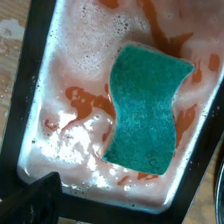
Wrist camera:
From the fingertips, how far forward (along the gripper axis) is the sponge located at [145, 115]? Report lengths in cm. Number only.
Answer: 9.1
